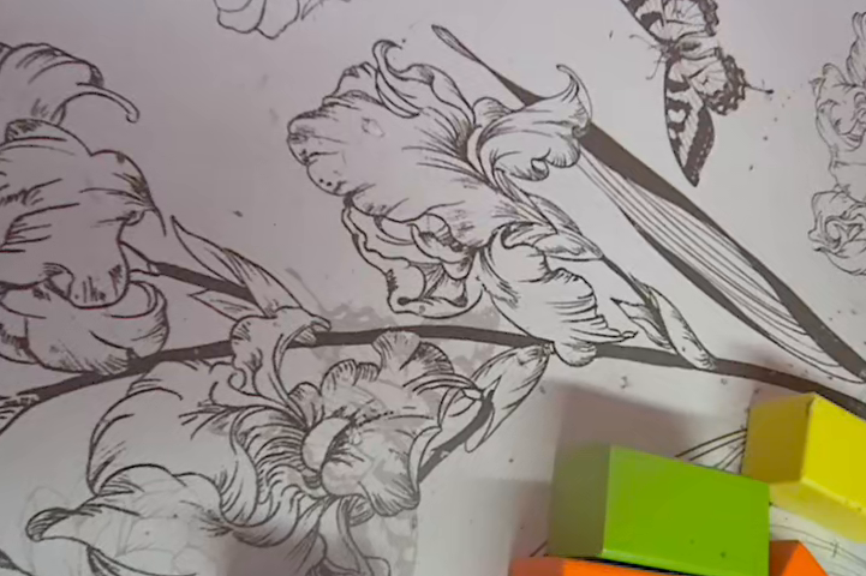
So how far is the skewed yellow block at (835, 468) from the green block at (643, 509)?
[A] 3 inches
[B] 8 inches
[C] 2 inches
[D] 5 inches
A
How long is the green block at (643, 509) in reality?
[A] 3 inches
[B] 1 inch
A
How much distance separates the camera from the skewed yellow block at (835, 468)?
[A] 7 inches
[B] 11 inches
B
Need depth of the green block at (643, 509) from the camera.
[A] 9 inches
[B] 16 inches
A
